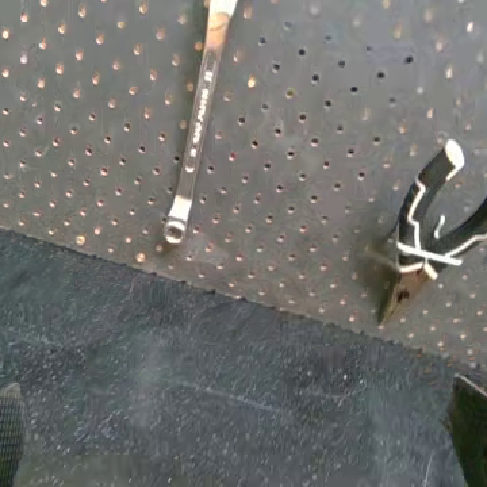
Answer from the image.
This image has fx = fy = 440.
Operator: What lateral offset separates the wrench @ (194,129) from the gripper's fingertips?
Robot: Left: 3.7 cm.
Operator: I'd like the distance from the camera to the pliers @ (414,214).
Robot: 27.1 cm.
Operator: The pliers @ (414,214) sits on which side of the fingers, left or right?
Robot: Right.
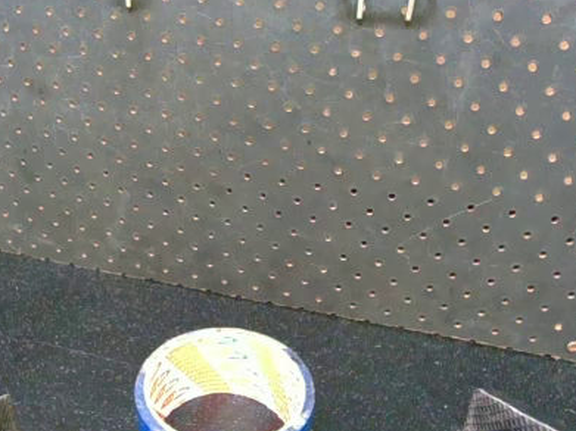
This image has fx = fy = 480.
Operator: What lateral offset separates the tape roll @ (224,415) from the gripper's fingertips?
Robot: Left: 1.4 cm.
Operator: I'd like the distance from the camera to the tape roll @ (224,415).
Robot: 29.9 cm.
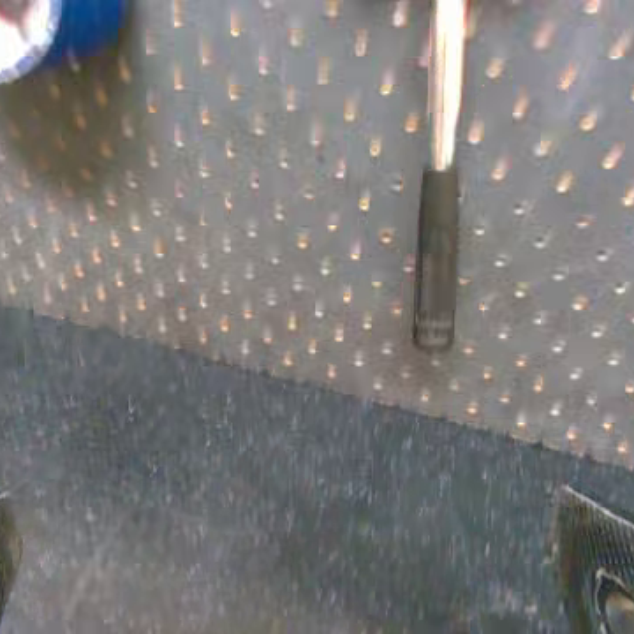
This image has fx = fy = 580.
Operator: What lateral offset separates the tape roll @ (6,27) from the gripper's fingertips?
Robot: Left: 11.9 cm.
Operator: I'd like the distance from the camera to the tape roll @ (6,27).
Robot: 23.7 cm.
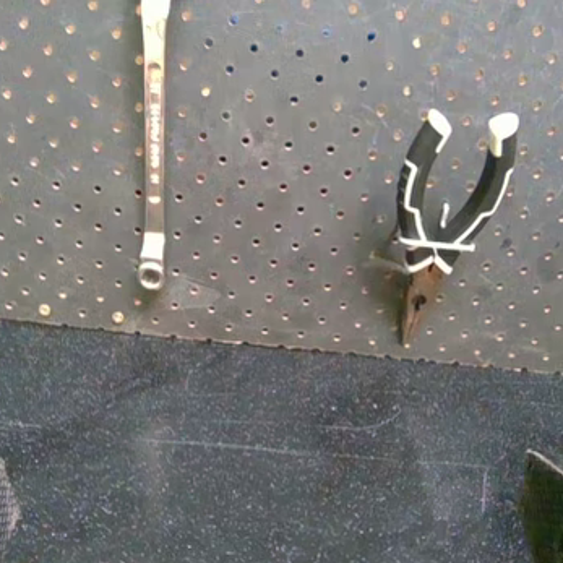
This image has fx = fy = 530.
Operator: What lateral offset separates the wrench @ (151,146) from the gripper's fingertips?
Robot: Left: 7.6 cm.
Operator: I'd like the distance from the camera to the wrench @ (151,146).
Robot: 31.1 cm.
